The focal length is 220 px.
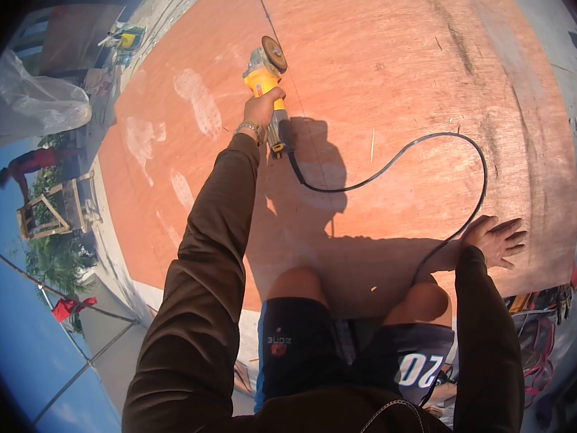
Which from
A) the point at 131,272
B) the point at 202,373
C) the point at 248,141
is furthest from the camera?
the point at 131,272

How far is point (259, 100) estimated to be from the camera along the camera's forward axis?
15.78 inches

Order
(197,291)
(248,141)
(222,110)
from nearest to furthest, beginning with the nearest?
(197,291), (248,141), (222,110)

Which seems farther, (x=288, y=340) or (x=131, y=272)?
(x=131, y=272)

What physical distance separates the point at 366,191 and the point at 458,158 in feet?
0.726

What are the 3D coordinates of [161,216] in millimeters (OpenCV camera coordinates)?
(-615, 1, 947)

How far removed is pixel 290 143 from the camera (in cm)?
45.0

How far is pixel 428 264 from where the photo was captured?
0.443m

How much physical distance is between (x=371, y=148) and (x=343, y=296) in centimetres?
38.3

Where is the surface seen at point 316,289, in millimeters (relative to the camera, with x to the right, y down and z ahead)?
(66, 175, 508)

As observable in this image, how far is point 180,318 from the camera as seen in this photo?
0.185m

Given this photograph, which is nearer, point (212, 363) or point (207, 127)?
point (212, 363)

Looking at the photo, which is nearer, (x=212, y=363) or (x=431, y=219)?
(x=212, y=363)

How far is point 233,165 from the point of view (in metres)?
0.335

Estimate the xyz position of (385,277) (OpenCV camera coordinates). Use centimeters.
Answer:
(24.2, 15.3, 50.1)

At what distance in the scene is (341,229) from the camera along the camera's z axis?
50.5 cm

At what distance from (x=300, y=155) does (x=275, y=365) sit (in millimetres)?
474

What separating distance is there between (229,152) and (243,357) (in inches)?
43.21

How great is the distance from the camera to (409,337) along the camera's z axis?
1.098ft

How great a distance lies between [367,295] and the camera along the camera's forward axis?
1.743 feet

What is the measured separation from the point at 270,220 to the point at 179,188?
45.0 centimetres

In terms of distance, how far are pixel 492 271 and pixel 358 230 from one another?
380 mm

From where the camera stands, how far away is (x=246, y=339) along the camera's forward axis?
0.944 meters
